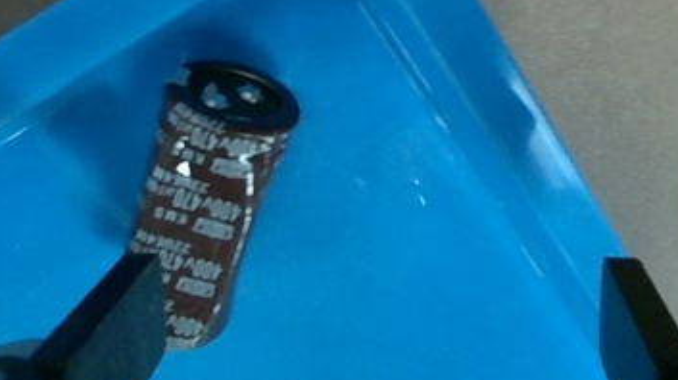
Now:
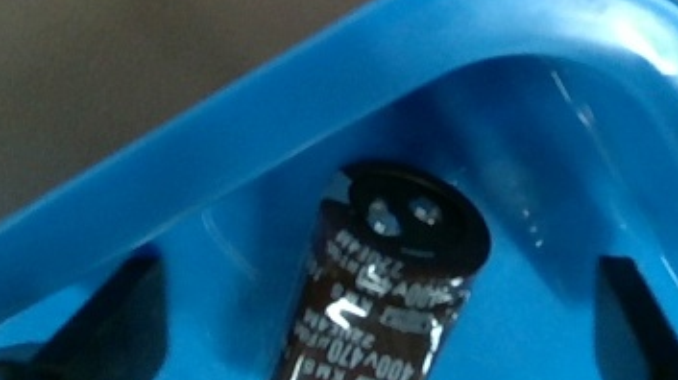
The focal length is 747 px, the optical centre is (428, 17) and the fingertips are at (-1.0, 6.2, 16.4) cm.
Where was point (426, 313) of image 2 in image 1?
[246, 162]
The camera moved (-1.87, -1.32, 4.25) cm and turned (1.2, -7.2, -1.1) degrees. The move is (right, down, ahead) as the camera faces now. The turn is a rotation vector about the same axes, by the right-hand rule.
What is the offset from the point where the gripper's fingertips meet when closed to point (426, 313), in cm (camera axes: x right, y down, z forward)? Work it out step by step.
In image 1: (246, 162)
Lens distortion: small
Corrected for the turn = (246, 162) rotated by (-1.2, 7.2, 1.1) degrees = (340, 172)
Parallax in y = 172 - 313 = -141 px
Pixels from centre = 172 - 17 = 155 px
Depth = (focal length · move down - pixels from centre · move ahead) / parallax = (747 · (-1.32) - 155 · 4.25) / (-141) = (-986.04 - 658.75) / (-141) = -1644.79 / (-141) = 11.7 cm
Right of the camera = (x - centre x) · depth / focal length = (426 - 428) · 11.7 / 747 = 0.0 cm
Down from the camera = (y - centre y) · depth / focal length = (313 - 17) · 11.7 / 747 = 4.6 cm
From the fingertips = (right, down, depth) - fingertips = (0.0, 4.6, 11.7) - (-1.0, 6.2, 16.4) = (1.0, -1.6, -4.7) cm
Between the fingers? no
